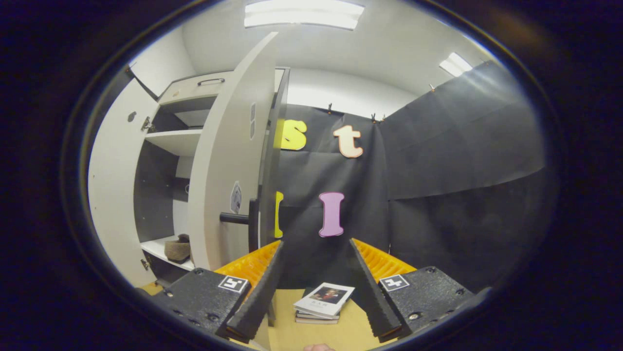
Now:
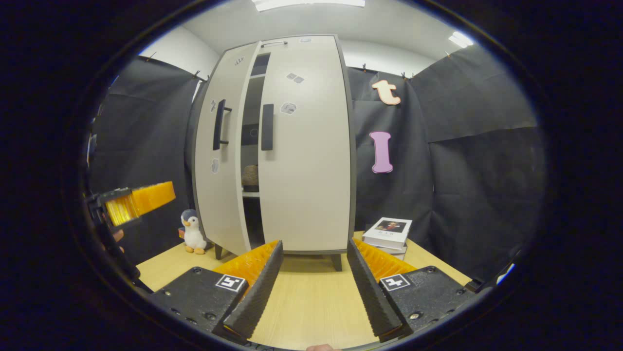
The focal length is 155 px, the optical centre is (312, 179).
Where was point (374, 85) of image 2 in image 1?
[335, 131]
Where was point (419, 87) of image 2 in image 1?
[388, 133]
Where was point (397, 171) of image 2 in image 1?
[348, 234]
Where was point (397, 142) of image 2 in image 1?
[352, 201]
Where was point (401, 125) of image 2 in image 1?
[359, 181]
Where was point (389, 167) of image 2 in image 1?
[339, 230]
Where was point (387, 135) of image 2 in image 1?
[340, 196]
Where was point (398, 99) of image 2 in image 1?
[360, 150]
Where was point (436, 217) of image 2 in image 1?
hidden
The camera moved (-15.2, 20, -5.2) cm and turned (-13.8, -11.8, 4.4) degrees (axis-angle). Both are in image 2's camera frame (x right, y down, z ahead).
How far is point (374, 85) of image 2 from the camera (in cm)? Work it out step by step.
In image 1: (335, 131)
Lens distortion: too large to triangulate
Depth by eye ≈ 91.9 cm
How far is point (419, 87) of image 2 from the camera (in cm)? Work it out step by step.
In image 1: (388, 133)
Lens distortion: too large to triangulate
Depth by eye ≈ 80.9 cm
